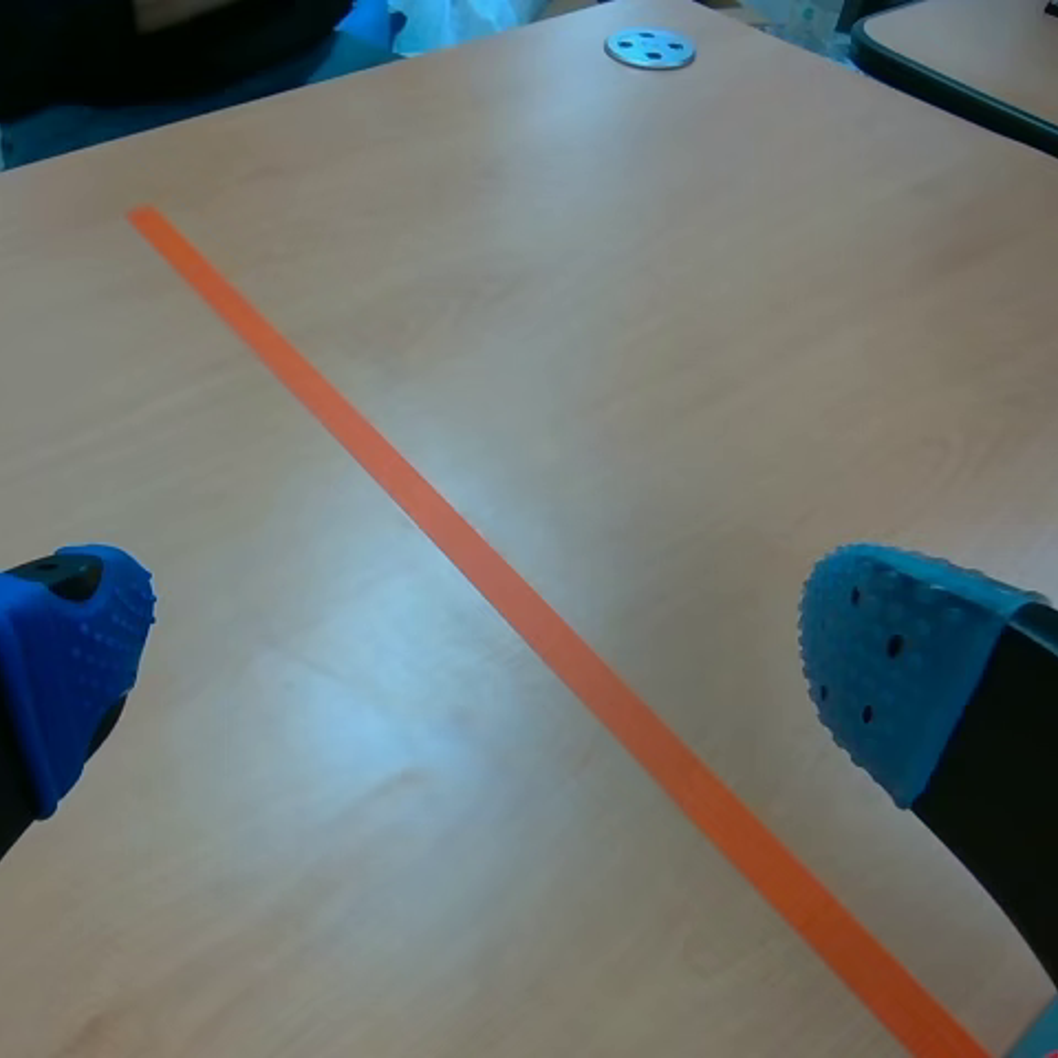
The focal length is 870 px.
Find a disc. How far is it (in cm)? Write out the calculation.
Position in the image: (649, 42)
Edges: (605, 48), (695, 48)
Size in pixels = 695 - 605 = 90 px
Real size ~ 8.0 cm
Distance = focal length * real size / size in pixels = 870 * 8.0 / 90 = 77.3 cm
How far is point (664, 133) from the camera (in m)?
0.646
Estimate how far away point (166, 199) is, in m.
0.566
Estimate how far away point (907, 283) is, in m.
0.532
